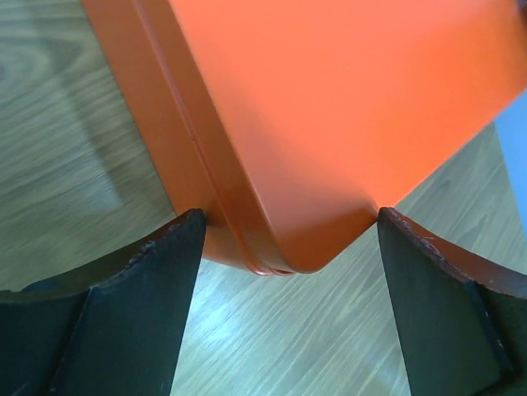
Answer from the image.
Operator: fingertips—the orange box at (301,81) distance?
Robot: About 0.054 m
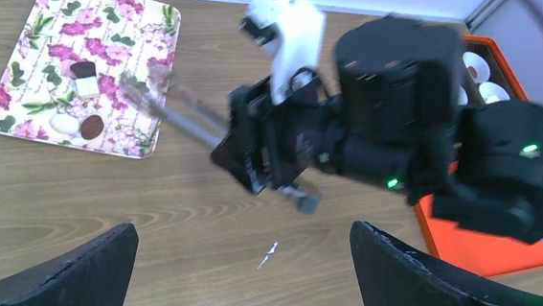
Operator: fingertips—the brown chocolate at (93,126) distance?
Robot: About 0.422 m
